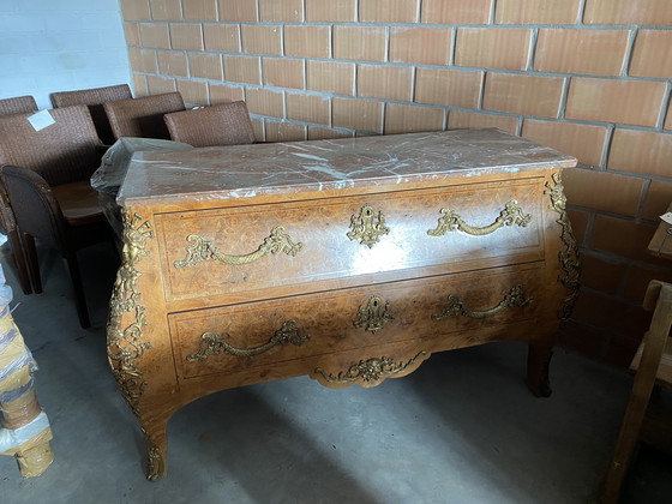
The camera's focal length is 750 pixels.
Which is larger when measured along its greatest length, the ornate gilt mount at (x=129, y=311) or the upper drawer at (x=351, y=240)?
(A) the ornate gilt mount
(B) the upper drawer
B
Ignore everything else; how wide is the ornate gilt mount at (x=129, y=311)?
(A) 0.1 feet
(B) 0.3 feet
B
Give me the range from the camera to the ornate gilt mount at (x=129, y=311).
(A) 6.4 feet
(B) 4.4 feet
A
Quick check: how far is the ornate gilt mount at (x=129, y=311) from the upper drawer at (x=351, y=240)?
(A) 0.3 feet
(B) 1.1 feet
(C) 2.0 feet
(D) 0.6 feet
C
